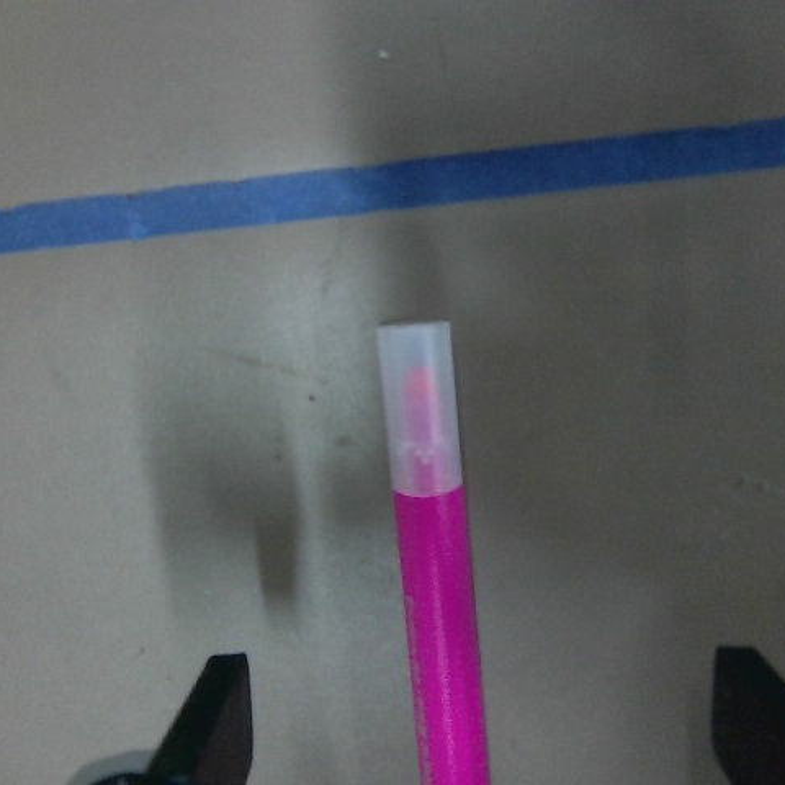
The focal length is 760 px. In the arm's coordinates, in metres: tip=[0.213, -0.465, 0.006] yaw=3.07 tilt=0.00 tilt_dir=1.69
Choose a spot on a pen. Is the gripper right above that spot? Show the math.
Pen: pixel (440, 605)
Where the gripper would land: (473, 641)
Offset right in the image ~ -0.007 m
Offset up in the image ~ 0.009 m
Image right, in the arm's axes = (cos(yaw), sin(yaw)) = (cos(3.07), sin(3.07)) = (-0.997, 0.072)
Image up, in the arm's axes = (-sin(yaw), cos(yaw)) = (-0.072, -0.997)
Move = offset right * image right + offset up * image up = -0.007 * (-0.997, 0.072) + 0.009 * (-0.072, -0.997) = (0.006, -0.009) m
Target = tip + move = (0.213, -0.465) + (0.006, -0.009) = (0.219, -0.474) m
Distance to move = sqrt(0.006**2 + (-0.009)**2) = 0.011 m
Lined up (within 0.02 m)? 0.011 < 0.02, so yes
